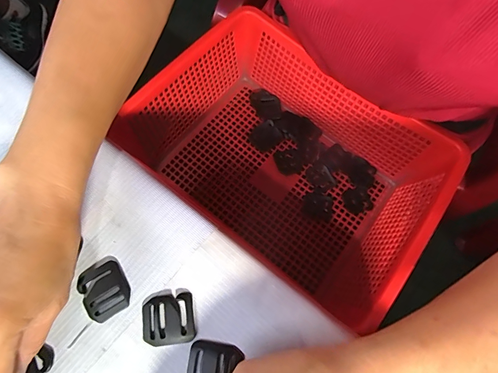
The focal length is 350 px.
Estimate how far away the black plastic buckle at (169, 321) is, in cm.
24.0
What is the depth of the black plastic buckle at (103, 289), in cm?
24.7
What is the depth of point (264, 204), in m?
0.34
